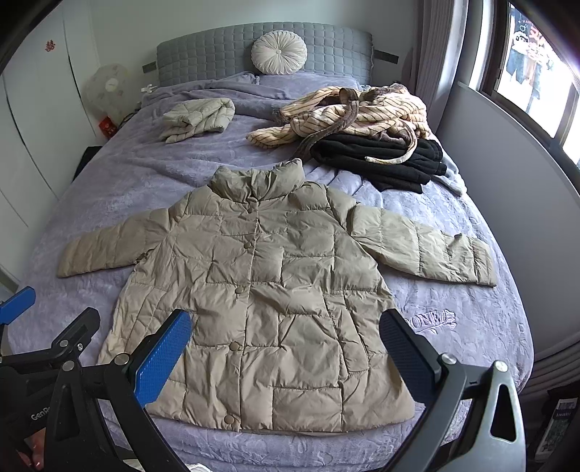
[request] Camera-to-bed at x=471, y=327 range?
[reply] 395mm
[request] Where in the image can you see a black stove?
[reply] Not in view
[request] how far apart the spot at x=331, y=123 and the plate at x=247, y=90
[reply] Plate not found
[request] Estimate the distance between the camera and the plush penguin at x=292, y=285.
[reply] Can't see any plush penguin
